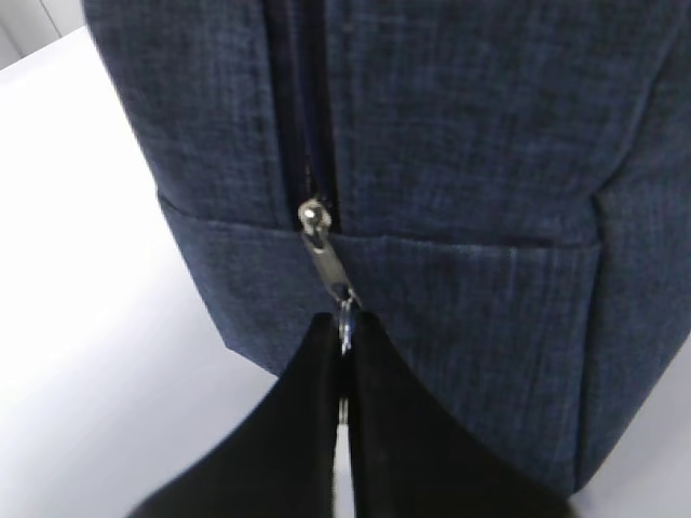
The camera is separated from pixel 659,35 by 0.071 m.
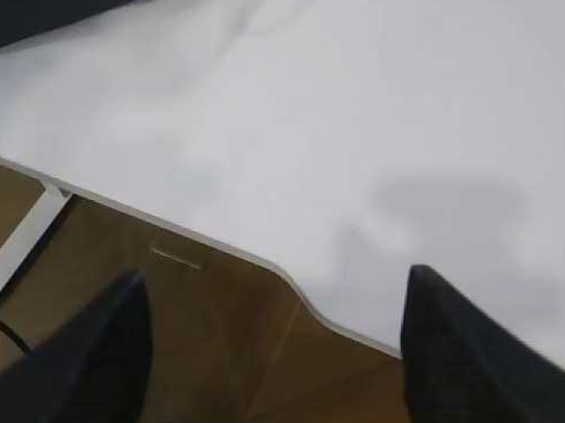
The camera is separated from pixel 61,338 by 0.091 m.
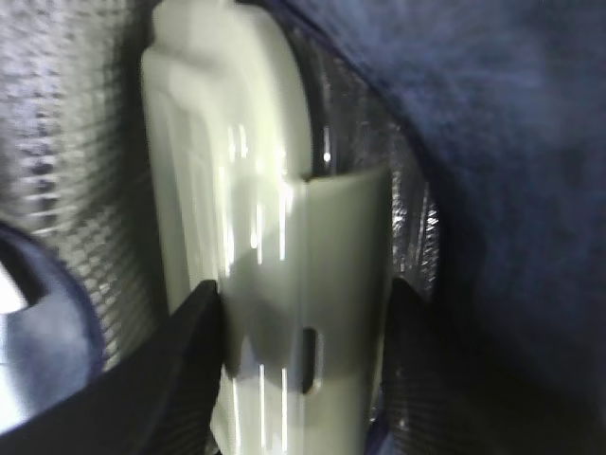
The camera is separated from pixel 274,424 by 0.102 m.
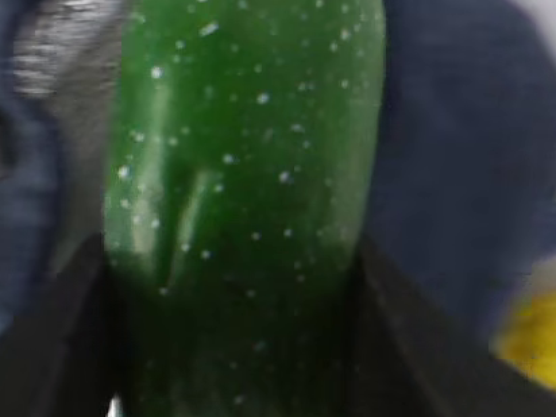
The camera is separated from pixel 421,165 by 0.271 m.
